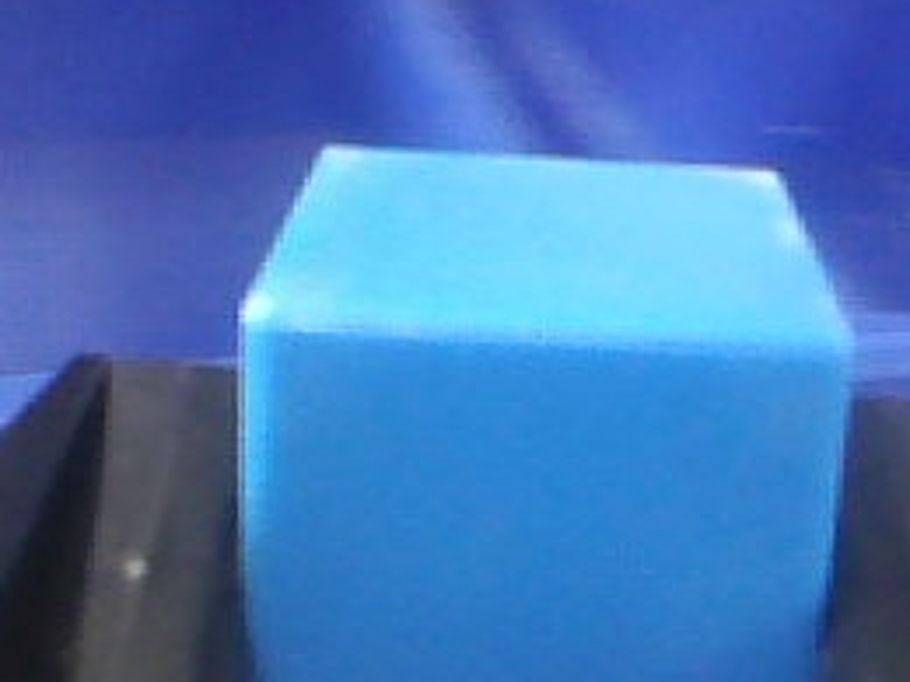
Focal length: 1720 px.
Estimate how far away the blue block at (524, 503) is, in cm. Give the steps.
Real size ≈ 3.5 cm
Edges: (241, 486), (839, 522)
Size in pixels = sqrt((839 - 241)^2 + (522 - 486)^2) = 599 px
Distance = focal length * real size / size in pixels = 1720 * 3.5 / 599 = 10.1 cm
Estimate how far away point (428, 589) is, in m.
0.10
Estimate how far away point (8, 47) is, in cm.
91.5
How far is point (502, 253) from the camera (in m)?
0.11
